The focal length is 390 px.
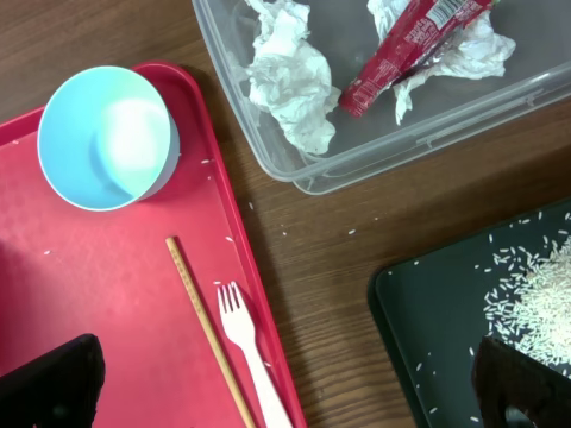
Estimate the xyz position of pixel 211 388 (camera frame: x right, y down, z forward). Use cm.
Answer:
(-6.5, 15.3, 33.9)

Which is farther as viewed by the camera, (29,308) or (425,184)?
(29,308)

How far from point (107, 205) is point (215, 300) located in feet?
0.410

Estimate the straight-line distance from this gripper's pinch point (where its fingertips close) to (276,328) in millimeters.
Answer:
240

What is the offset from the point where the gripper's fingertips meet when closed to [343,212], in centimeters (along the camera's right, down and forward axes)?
(4.9, -3.6, 23.4)

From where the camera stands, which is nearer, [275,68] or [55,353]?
[55,353]

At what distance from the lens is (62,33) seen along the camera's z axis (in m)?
0.377

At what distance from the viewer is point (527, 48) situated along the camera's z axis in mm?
307

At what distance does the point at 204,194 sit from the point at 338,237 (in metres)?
0.125

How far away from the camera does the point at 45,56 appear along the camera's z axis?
0.379 metres

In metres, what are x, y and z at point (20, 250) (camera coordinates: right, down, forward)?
(-0.257, 0.035, 0.374)

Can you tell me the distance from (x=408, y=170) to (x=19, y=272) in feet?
1.235

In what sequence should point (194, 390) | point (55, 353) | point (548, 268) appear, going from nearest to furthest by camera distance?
point (55, 353)
point (548, 268)
point (194, 390)

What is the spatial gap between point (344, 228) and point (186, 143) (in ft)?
0.531

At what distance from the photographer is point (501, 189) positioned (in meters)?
0.310

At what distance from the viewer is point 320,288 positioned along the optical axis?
1.080 feet

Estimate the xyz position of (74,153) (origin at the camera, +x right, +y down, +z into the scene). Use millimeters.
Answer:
(-189, -54, 345)

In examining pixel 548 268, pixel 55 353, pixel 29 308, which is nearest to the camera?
pixel 55 353

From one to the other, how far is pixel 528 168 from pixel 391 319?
0.540 feet

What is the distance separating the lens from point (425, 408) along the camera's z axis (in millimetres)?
311

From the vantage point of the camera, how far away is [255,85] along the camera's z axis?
298mm

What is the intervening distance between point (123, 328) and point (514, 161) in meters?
0.369

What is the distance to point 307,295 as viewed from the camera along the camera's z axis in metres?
0.330

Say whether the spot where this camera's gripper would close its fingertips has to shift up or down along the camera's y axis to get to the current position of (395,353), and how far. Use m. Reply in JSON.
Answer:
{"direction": "down", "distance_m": 0.080}

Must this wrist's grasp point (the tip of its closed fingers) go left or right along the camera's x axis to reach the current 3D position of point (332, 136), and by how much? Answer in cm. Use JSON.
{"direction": "right", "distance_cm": 3.8}

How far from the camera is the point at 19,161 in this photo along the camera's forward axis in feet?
1.237

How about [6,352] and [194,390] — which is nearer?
[194,390]
